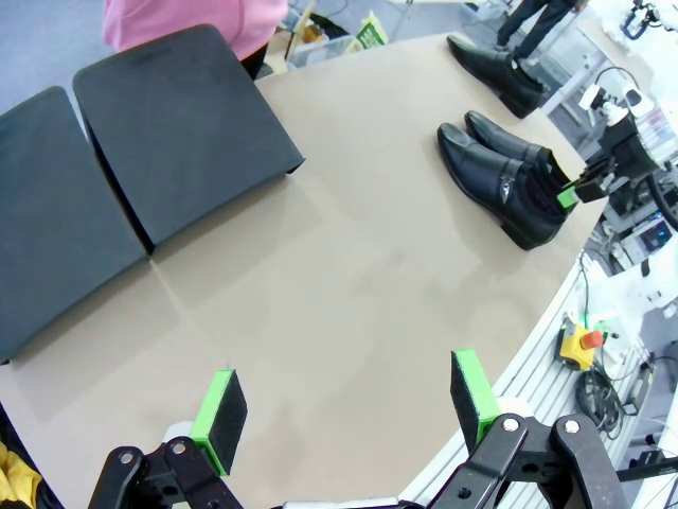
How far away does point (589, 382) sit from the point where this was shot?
71.1 cm
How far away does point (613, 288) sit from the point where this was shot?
73.1 cm
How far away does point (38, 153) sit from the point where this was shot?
31.7 cm
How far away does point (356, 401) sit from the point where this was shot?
43.8 cm
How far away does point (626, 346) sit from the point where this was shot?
73.9 cm
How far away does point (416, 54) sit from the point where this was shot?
76.3 cm
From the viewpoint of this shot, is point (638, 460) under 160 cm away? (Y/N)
Y
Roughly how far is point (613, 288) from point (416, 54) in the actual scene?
70.0 cm
